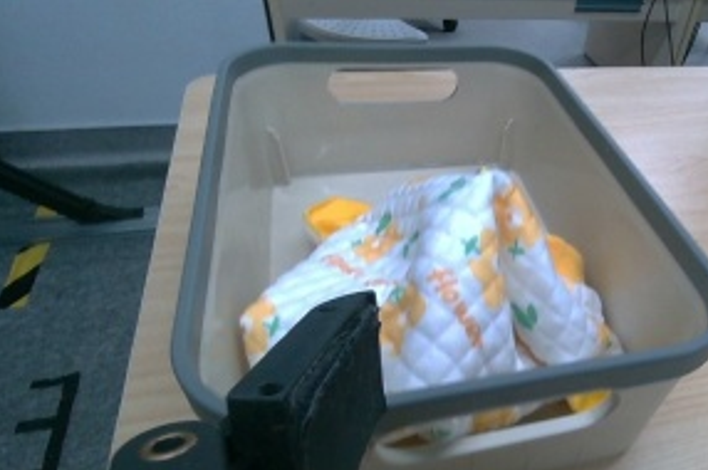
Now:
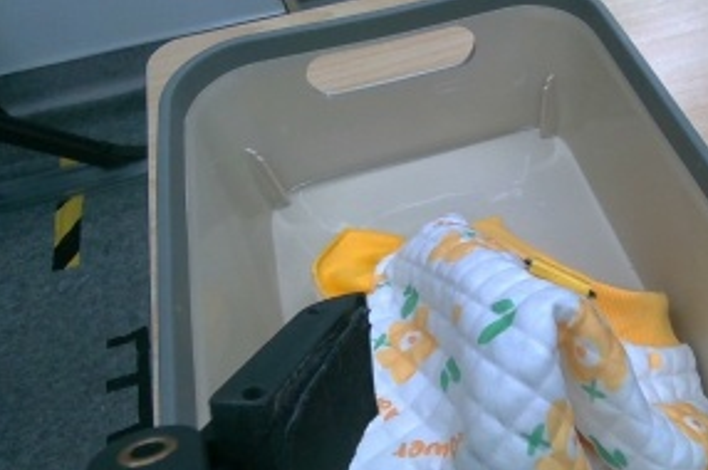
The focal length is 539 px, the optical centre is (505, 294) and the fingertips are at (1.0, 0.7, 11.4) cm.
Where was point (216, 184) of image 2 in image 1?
[243, 152]
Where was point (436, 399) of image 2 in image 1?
[397, 264]
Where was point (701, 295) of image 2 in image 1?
[613, 258]
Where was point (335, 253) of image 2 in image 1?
[324, 209]
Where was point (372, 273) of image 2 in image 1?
[353, 220]
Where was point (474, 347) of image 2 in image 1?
[434, 204]
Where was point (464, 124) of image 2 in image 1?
[440, 150]
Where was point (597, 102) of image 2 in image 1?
[546, 139]
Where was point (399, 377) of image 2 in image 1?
[369, 260]
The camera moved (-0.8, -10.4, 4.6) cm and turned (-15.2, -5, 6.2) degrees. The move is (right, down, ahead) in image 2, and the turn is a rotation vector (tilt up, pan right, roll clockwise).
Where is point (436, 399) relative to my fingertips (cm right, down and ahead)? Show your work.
Match in image 1: (397, 264)
Lens distortion: small
Corrected for the turn = (397, 264) rotated by (15.2, 5, -6.2) degrees = (431, 127)
Disparity in y = 127 - 399 = -272 px
Pixels from centre = 127 - 294 = -167 px
Depth = (focal length · move down - pixels from centre · move ahead) / disparity = (539 · (-10.4) - (-167) · 4.6) / (-272) = (-5605.6 - (-768.2)) / (-272) = -4837.4 / (-272) = 17.8 cm
Right of the camera = (x - centre x) · depth / focal length = (436 - 505) · 17.8 / 539 = -2.3 cm
Down from the camera = (y - centre y) · depth / focal length = (399 - 294) · 17.8 / 539 = 3.5 cm
Offset = (right, down, depth) - fingertips = (-2.3, 3.5, 17.8) - (1.0, 0.7, 11.4) = (-3.3, 2.8, 6.4) cm
Is that point where the fingertips would close? no
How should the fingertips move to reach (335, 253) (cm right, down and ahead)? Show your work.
Match in image 1: (324, 209)
Lens distortion: small
Corrected for the turn = (324, 209) rotated by (15.2, 5, -6.2) degrees = (347, 76)
Disparity in y = 76 - 253 = -177 px
Pixels from centre = 76 - 294 = -218 px
Depth = (focal length · move down - pixels from centre · move ahead) / disparity = (539 · (-10.4) - (-218) · 4.6) / (-177) = (-5605.6 - (-1002.8)) / (-177) = -4602.8 / (-177) = 26.0 cm
Right of the camera = (x - centre x) · depth / focal length = (335 - 505) · 26.0 / 539 = -8.2 cm
Down from the camera = (y - centre y) · depth / focal length = (253 - 294) · 26.0 / 539 = -2.0 cm
Offset = (right, down, depth) - fingertips = (-8.2, -2.0, 26.0) - (1.0, 0.7, 11.4) = (-9.2, -2.7, 14.6) cm
Is that point where the fingertips would close? no
